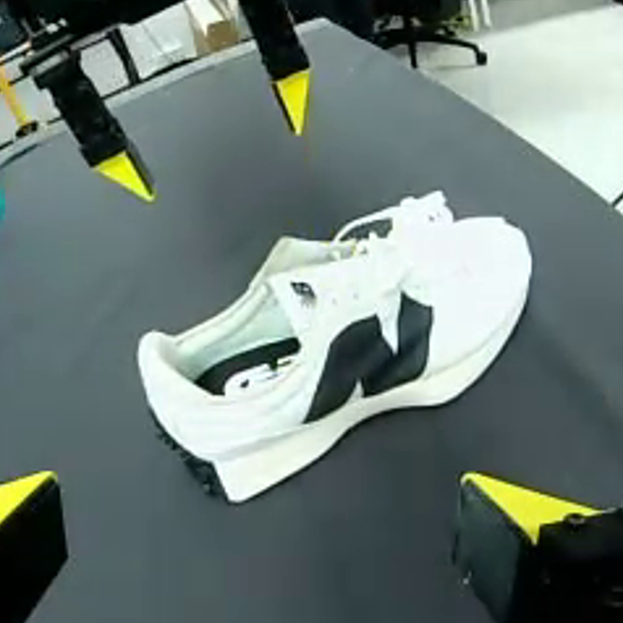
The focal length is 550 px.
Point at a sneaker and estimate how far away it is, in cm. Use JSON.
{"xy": [346, 333], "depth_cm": 32.0}
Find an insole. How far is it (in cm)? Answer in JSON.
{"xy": [263, 359], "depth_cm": 37.2}
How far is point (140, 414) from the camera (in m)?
0.428
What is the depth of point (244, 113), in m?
0.805
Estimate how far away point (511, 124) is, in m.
1.953
